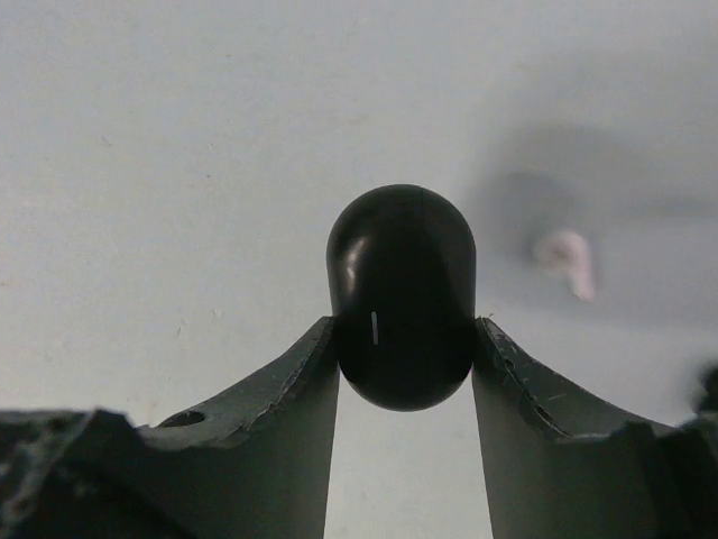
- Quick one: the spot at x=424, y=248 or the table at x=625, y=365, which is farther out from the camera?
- the table at x=625, y=365
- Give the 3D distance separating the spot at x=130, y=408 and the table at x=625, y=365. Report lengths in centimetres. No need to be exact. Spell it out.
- twenty-one centimetres
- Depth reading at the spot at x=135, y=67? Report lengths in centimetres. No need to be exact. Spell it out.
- sixteen centimetres
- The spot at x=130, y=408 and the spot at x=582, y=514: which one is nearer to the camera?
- the spot at x=582, y=514
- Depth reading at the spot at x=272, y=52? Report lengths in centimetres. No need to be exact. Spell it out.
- sixteen centimetres
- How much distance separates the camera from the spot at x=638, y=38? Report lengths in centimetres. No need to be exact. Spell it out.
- fifteen centimetres
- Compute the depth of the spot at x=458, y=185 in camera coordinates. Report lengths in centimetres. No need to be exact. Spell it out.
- seventeen centimetres
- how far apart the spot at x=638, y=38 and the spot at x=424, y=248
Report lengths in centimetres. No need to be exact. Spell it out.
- eleven centimetres
